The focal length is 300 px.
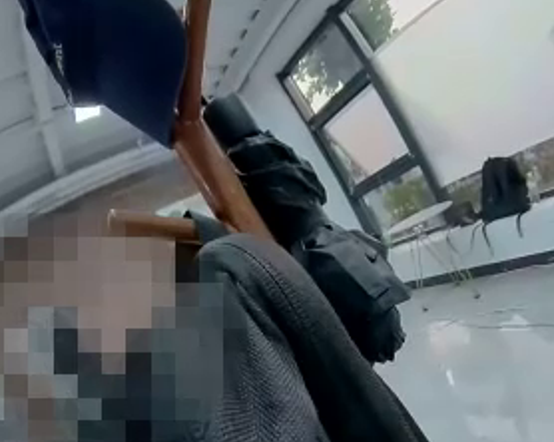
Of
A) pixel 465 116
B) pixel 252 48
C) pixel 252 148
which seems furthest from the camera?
pixel 252 48

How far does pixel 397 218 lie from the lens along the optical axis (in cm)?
282.4

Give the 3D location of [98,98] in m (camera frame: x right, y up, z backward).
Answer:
(-0.142, 0.105, -0.238)

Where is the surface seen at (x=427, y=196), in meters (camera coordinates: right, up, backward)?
(1.290, 0.272, -2.505)

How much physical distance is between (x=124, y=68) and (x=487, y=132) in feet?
7.987

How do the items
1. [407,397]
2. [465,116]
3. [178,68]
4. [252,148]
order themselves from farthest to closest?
1. [465,116]
2. [407,397]
3. [252,148]
4. [178,68]

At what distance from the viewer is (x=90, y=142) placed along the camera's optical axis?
9.653ft

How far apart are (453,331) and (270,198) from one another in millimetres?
1773

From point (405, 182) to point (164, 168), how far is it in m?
2.565

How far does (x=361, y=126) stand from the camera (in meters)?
2.840

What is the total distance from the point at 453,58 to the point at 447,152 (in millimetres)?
708

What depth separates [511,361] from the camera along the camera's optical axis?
99.4cm

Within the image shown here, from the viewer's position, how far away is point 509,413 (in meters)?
0.744

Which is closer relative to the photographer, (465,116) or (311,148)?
(465,116)

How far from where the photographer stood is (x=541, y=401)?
694 mm

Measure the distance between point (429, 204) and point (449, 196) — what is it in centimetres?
21.5

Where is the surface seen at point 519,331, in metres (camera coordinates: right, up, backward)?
(1.213, -0.475, -1.146)

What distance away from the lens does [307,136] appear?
10.652 feet

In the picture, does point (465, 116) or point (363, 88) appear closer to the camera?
point (465, 116)

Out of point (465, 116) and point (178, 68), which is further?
point (465, 116)

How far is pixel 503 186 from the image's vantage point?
1814mm

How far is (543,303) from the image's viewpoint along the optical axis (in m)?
1.224

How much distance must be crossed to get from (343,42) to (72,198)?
2.865m
